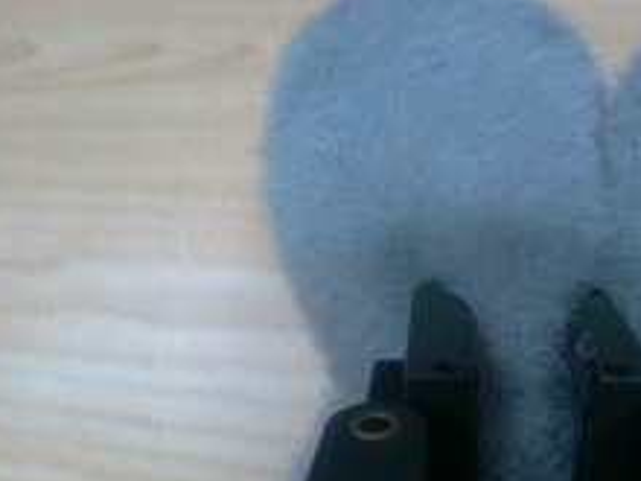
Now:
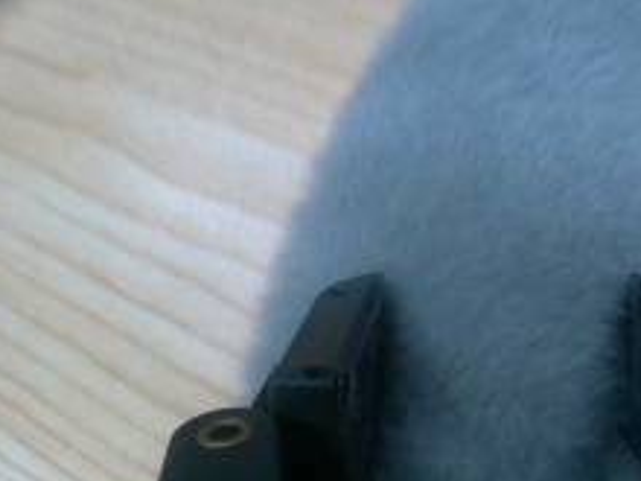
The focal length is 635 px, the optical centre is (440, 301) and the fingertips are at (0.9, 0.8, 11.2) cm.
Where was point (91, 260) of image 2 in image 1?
[127, 410]
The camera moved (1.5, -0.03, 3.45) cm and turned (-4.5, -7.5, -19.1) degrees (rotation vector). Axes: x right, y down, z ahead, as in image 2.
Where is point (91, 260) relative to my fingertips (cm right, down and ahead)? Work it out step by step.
In image 1: (127, 410)
Lens distortion: small
With the camera's turn undone = (127, 410) rotated by (4.5, 7.5, 19.1) degrees = (215, 267)
Disparity in x = 215 - 91 = 124 px
Pixels from centre = 215 - 440 = -225 px
Depth = (focal length * move right - pixels from centre * move ahead) / disparity = (635 * 1.5 - (-225) * 3.45) / 124 = (952.5 - (-776.25)) / 124 = 1728.75 / 124 = 13.9 cm
Right of the camera = (x - centre x) * depth / focal length = (91 - 440) * 13.9 / 635 = -7.6 cm
Down from the camera = (y - centre y) * depth / focal length = (260 - 301) * 13.9 / 635 = -0.9 cm
Offset = (right, down, depth) - fingertips = (-7.6, -0.9, 13.9) - (0.9, 0.8, 11.2) = (-8.5, -1.7, 2.7) cm
Between the fingers? no
